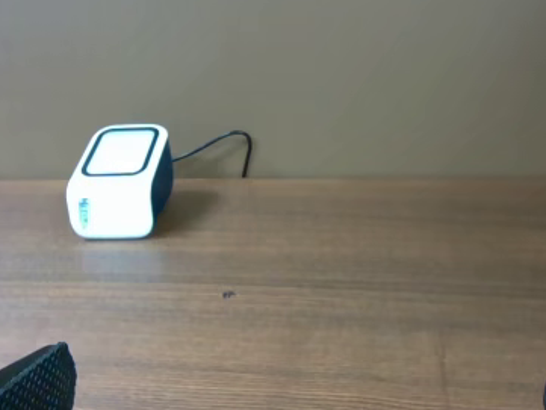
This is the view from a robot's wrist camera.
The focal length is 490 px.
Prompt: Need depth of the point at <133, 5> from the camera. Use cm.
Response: 57.3 cm.

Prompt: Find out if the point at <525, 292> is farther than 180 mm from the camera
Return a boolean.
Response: True

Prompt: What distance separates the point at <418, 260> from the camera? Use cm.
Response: 45.0 cm.

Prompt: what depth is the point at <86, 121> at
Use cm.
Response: 65.4 cm.

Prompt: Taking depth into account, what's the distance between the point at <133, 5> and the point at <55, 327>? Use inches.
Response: 14.5 in.

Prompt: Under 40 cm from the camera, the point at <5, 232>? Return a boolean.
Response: False

